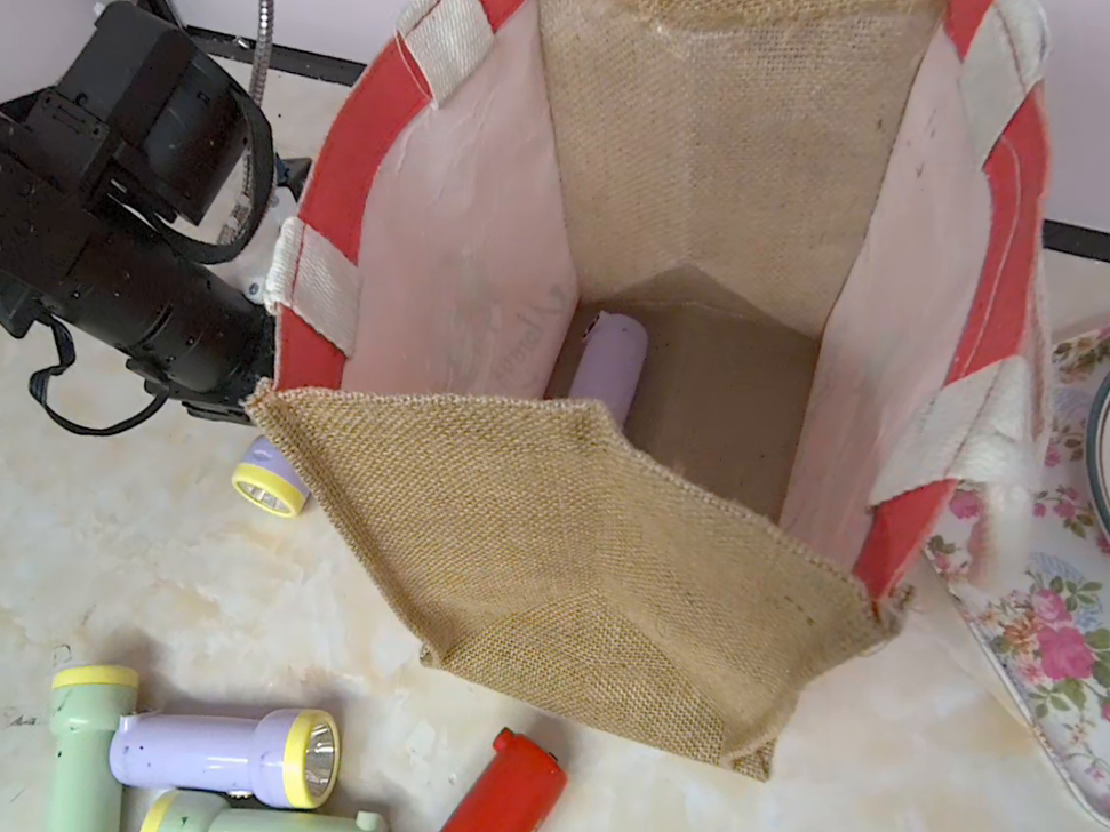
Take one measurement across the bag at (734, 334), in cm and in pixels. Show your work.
Real size: about 21.4 cm
Endpoints: (279, 329), (1039, 339)
Size in pixels = sqrt((1039 - 279)^2 + (339 - 329)^2) = 760 px
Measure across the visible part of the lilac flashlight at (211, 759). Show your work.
Real size: about 12.5 cm
Endpoints: (110, 759), (340, 759)
Size in pixels = 340 - 110 = 230 px
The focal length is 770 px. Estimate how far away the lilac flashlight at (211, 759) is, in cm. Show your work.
Distance from the camera = focal length * real size / size in pixels = 770 * 12.5 / 230 = 41.8 cm
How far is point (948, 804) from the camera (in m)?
0.36
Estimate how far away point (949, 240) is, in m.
0.28
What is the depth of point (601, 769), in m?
0.40
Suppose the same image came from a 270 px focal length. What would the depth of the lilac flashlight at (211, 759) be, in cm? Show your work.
Distance from the camera = focal length * real size / size in pixels = 270 * 12.5 / 230 = 14.7 cm
